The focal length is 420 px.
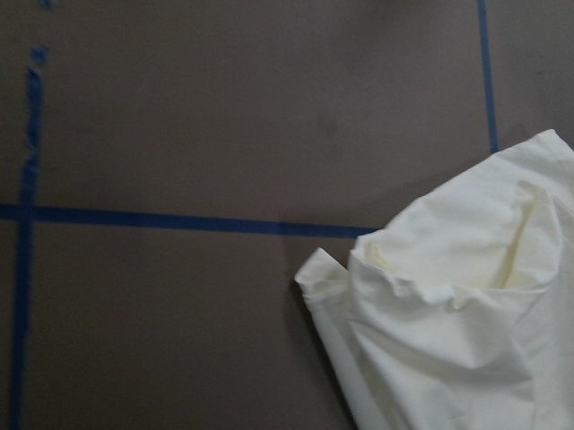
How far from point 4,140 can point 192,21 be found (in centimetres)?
14.2

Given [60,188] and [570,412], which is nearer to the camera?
[60,188]

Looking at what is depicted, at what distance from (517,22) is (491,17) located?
0.037 meters

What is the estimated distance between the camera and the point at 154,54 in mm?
276

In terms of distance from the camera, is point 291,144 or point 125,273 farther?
point 291,144

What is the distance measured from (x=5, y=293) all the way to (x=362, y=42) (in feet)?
1.018

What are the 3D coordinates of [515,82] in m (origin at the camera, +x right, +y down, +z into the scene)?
(0.228, -0.135, 0.417)

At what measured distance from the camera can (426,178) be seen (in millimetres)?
351

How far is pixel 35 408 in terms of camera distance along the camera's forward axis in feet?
0.771

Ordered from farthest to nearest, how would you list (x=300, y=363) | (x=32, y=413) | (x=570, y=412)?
(x=570, y=412) → (x=300, y=363) → (x=32, y=413)

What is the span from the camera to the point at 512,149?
0.389 m

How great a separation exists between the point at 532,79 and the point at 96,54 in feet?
1.342

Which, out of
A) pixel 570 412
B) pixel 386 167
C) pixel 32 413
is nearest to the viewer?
pixel 32 413

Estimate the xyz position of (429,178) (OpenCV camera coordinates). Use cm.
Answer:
(11.9, -3.3, 35.2)

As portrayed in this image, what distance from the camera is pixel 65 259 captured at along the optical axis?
24.6cm

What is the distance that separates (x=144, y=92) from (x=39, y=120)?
0.065 meters

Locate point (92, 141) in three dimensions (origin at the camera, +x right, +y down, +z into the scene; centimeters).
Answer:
(-12.0, -4.7, 25.7)

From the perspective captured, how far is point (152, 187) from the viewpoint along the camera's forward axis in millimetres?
269

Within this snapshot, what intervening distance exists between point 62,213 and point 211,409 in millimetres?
155

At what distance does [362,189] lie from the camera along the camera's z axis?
32.5 centimetres

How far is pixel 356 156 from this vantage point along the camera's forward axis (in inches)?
12.85

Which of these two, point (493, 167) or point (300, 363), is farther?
point (493, 167)

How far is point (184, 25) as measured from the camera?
0.286m
